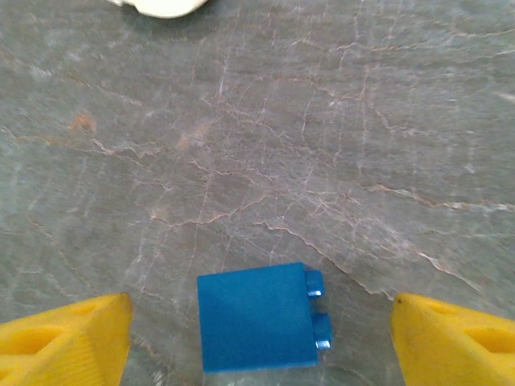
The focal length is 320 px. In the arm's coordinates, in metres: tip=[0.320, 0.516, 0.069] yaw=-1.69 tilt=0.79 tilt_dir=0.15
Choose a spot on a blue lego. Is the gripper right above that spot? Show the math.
Blue lego: at (256, 326)
Going straight down, the gripper lands at: (270, 306)
Error right in the picture: about -0.004 m
Error up in the picture: about -0.006 m
Picture right, in the arm's axes = (cos(yaw), sin(yaw)) = (cos(-1.69), sin(-1.69)) = (-0.119, -0.993)
Picture up, in the arm's axes = (-sin(yaw), cos(yaw)) = (0.993, -0.119)
Move = error right * picture right + error up * picture up = -0.004 * (-0.119, -0.993) + (-0.006) * (0.993, -0.119) = (-0.005, 0.005) m
New position = tip + move = (0.320, 0.516) + (-0.005, 0.005) = (0.315, 0.521) m
Distance to move = sqrt((-0.005)^2 + 0.005^2) = 0.007 m
Lined up (within 0.02 m)? 0.007 < 0.02, so yes
